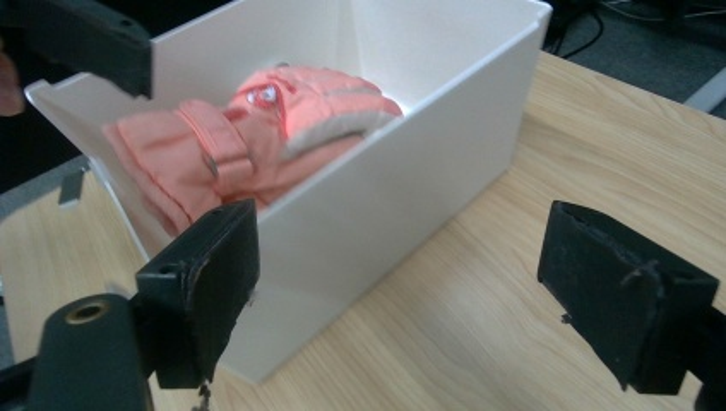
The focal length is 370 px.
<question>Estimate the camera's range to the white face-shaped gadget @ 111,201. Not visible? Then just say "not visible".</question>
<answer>not visible</answer>
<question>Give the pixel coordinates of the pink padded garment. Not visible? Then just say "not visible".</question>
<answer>257,136</answer>
